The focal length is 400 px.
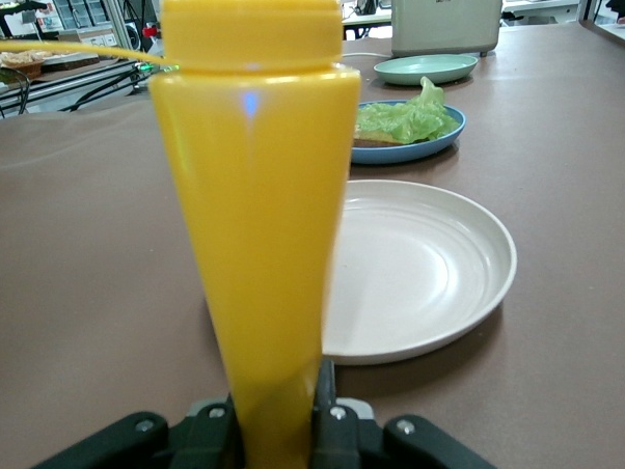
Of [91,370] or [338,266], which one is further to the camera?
[338,266]

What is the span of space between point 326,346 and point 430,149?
0.28 m

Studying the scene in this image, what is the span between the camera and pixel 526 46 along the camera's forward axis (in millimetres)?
1000

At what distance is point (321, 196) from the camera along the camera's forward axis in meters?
0.09

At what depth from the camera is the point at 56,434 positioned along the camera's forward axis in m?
0.20

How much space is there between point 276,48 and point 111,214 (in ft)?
1.31

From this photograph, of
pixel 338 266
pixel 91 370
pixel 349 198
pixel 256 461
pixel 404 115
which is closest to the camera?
pixel 256 461

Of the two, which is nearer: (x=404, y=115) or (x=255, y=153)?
(x=255, y=153)

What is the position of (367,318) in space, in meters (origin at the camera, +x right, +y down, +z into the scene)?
(0.032, 0.049, 0.236)

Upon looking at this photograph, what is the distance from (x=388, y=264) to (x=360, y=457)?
19.2 cm

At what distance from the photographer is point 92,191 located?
0.47 meters

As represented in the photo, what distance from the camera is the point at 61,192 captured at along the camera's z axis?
487 mm

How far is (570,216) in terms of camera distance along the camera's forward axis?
1.044 ft

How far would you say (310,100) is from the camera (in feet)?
0.24

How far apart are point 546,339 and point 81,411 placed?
25.2 centimetres

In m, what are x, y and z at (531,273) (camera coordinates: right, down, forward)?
(0.146, 0.026, 0.264)

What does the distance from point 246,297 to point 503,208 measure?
0.31 metres

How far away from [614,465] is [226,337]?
0.552 ft

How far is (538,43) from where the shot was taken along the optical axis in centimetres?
102.7

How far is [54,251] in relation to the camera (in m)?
0.36

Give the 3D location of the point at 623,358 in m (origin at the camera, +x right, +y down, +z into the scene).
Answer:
(0.158, 0.063, 0.200)

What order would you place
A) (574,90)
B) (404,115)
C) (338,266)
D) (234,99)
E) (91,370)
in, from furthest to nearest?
1. (574,90)
2. (404,115)
3. (338,266)
4. (91,370)
5. (234,99)

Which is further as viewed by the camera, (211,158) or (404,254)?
(404,254)
